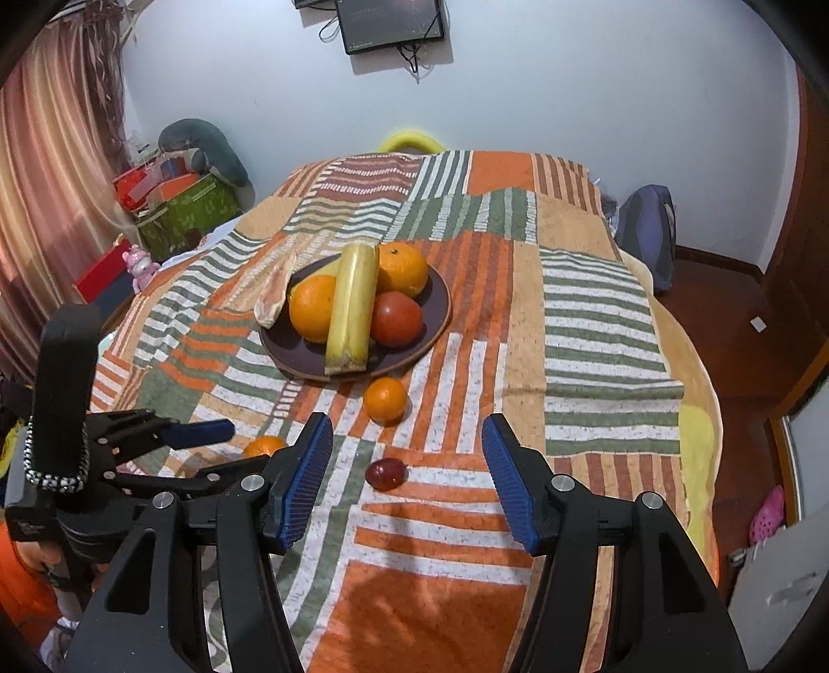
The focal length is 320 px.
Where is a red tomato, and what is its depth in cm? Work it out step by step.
Pixel: (398, 316)
Edge pixels: (394, 347), (401, 292)
Span in the image = √((401 - 394)² + (347 - 292)²) = 55 px
Actual span ≈ 4.8 cm
Depth = focal length × actual span / span in the image = 320 × 4.8 / 55 = 27.9 cm
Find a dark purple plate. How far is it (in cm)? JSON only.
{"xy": [300, 358], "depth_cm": 27.9}
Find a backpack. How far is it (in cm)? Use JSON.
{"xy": [646, 234], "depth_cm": 95.2}
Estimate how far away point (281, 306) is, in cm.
27.1
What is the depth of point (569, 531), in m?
0.057
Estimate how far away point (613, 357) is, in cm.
24.1
